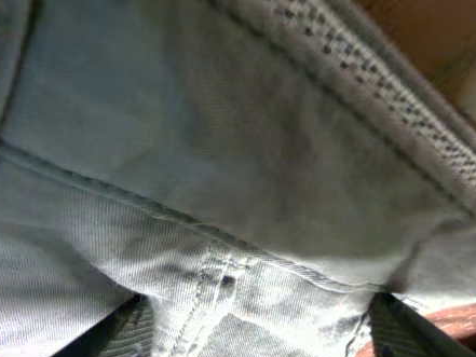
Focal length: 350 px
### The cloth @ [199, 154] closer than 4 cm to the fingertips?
no

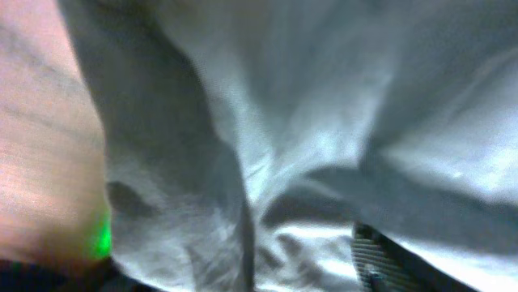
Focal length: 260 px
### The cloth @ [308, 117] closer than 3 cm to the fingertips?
no

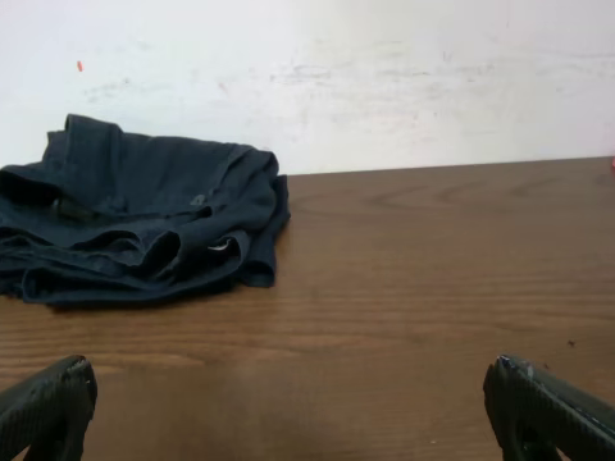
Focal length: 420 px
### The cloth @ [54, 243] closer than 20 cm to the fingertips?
no

